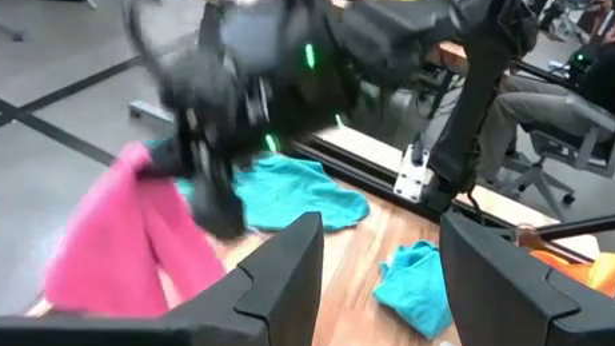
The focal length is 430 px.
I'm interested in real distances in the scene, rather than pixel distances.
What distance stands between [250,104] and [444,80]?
8.622 ft

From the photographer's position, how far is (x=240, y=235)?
0.346 metres

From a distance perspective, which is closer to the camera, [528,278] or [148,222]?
[528,278]

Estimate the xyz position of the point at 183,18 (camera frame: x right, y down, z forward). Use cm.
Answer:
(-90.1, -113.7, 322.2)

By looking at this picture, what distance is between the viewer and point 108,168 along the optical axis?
6.262 ft

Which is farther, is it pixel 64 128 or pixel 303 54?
pixel 64 128

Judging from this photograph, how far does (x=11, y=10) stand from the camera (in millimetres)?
2688

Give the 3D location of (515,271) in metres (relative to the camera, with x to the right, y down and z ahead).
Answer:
(0.036, 0.017, 0.071)

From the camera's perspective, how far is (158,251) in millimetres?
417

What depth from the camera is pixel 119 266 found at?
40.5 cm

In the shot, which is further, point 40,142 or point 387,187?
point 40,142

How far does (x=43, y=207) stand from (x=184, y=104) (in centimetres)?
163.3

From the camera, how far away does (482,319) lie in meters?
0.079

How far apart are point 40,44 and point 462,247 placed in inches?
114.92

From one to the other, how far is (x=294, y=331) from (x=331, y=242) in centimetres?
62.3

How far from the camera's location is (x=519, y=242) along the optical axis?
0.726 m

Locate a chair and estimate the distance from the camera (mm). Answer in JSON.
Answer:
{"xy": [599, 154], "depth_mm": 1955}

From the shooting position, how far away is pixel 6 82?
2174mm
